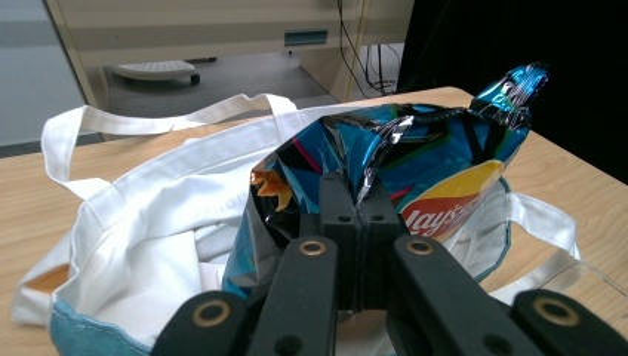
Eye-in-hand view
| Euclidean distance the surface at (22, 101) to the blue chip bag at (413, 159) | 142 cm |
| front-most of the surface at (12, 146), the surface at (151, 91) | The surface at (12, 146) |
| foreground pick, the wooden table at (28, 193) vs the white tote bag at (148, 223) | The white tote bag |
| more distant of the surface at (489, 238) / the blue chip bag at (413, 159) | The surface at (489, 238) |
